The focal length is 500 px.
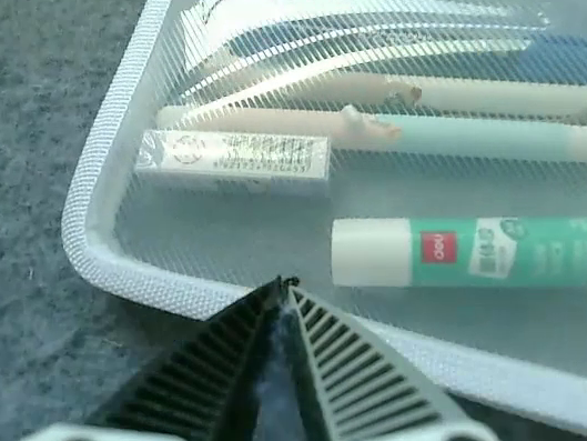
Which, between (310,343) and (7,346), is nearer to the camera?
(310,343)

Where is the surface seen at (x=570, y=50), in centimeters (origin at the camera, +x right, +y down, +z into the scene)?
(9.2, -5.6, 16.6)

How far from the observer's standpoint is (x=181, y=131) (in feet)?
0.536

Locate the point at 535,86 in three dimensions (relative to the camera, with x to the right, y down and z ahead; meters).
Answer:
(0.079, -0.044, 0.164)

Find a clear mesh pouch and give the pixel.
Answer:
[109,149]

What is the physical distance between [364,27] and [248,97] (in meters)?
0.049

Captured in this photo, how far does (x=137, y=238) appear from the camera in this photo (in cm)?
16.9

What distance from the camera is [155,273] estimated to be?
149mm

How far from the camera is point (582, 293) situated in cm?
14.3

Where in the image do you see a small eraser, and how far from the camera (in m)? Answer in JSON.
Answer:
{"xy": [234, 157], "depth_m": 0.158}

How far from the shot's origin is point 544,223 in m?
0.142

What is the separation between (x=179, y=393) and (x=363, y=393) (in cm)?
3.4

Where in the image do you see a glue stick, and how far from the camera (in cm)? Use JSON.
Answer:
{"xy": [492, 251], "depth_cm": 13.9}

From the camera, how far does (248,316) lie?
0.118 metres

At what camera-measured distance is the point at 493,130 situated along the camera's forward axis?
6.33 inches

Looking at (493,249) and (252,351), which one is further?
(493,249)

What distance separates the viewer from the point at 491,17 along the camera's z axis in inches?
6.86

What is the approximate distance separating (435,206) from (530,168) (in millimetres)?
32

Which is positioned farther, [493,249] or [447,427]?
[493,249]

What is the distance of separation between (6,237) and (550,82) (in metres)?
0.192
